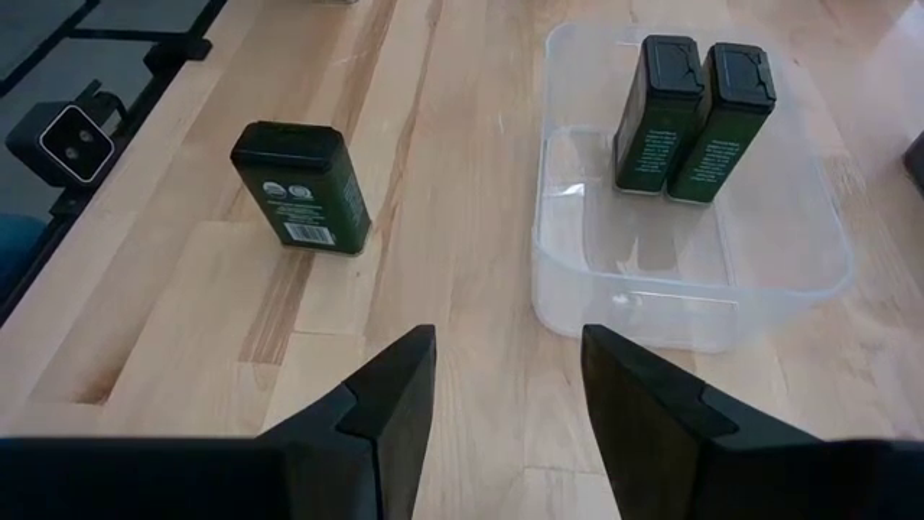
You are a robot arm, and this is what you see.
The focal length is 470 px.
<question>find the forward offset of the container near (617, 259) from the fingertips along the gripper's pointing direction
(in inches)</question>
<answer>Approx. 7.3 in</answer>
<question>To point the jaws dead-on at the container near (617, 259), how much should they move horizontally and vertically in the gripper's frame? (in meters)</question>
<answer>Right: 0.087 m; down: 0.048 m</answer>
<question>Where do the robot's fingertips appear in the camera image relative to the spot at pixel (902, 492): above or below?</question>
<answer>Above</answer>
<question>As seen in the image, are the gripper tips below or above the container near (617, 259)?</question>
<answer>Below</answer>
